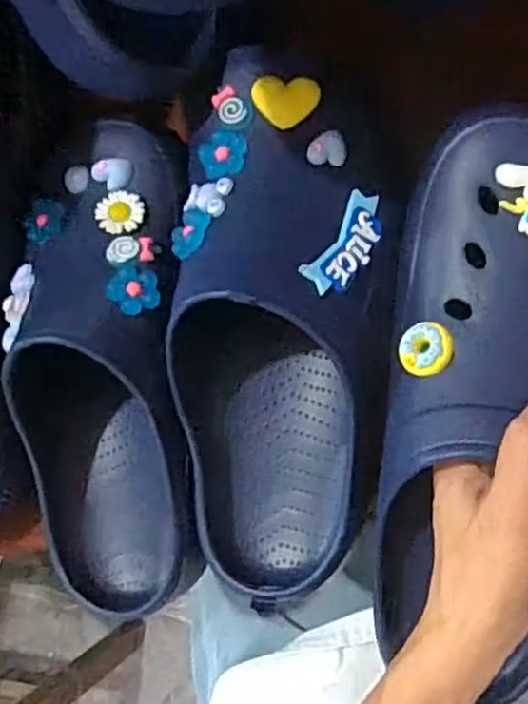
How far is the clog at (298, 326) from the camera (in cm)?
34.7
